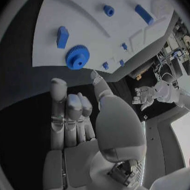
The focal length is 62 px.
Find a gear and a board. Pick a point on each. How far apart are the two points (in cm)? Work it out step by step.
Gear: at (77, 57), depth ≈ 11.8 cm
Board: at (97, 34), depth ≈ 10.4 cm
Offset across the image ≈ 5.9 cm
Depth offset = 11.8 − 10.4 = 1.4 cm
Total distance = √(offset across the image² + depth offset²) = √(5.9² + 1.4²) = 6.1 cm
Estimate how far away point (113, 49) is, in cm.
16.9
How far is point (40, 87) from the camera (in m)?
0.15
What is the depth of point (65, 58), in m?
0.12
